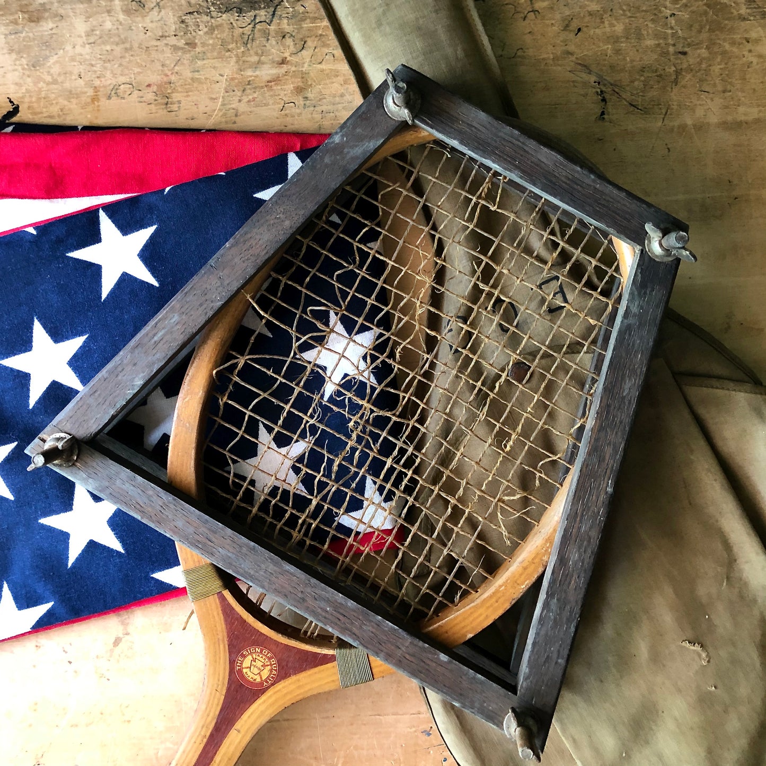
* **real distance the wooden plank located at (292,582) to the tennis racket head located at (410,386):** 15.0 cm.
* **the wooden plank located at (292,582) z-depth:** 46.6 cm.
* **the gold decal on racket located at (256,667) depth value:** 51.0 cm.
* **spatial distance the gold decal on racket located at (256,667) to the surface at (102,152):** 34.5 cm.
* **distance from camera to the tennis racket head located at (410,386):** 54.5 cm.
